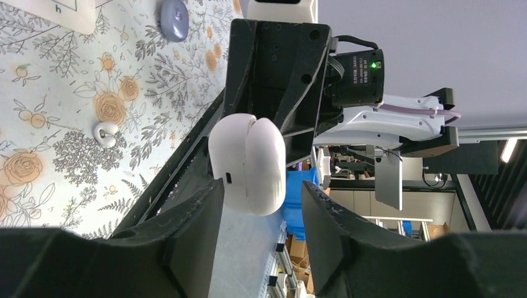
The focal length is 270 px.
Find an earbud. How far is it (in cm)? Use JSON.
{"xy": [107, 128], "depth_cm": 29.4}
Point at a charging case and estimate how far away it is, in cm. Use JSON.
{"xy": [246, 139], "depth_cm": 13.4}
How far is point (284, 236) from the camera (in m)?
0.963
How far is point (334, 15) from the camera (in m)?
0.660
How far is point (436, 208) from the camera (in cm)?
442.1
